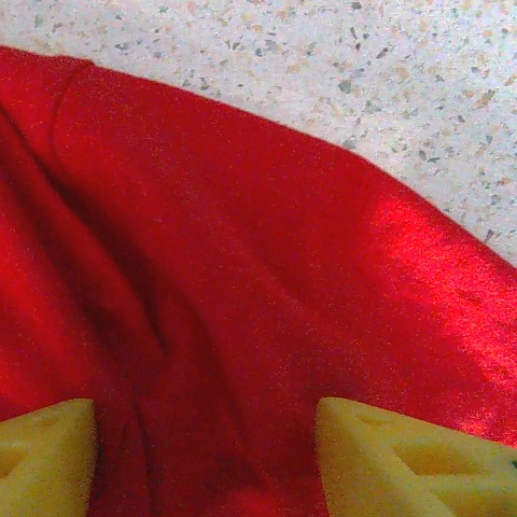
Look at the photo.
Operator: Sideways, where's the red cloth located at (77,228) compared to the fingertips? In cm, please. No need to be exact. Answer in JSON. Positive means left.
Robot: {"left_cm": 3}
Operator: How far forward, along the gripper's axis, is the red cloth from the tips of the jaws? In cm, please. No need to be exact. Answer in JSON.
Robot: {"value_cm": 3}
